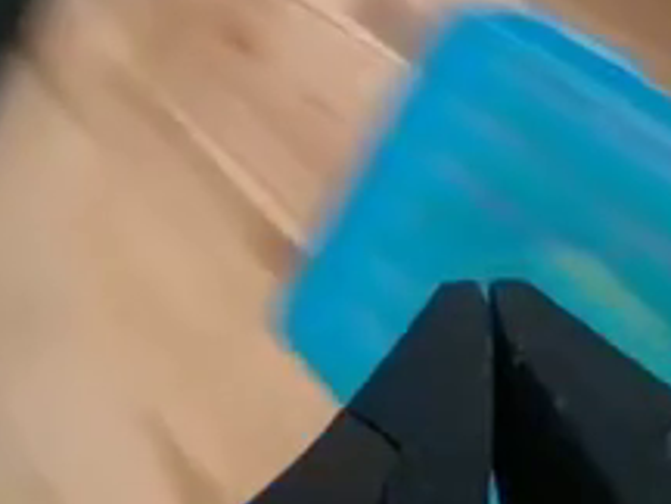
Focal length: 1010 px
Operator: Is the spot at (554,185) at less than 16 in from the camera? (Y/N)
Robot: Y.
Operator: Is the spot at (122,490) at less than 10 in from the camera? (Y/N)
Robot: N.
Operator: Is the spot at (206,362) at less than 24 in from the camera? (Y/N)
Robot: Y.
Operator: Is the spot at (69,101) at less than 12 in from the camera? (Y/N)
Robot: N.
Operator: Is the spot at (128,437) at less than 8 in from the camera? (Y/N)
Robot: N.
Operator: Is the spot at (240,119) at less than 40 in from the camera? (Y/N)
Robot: Y.
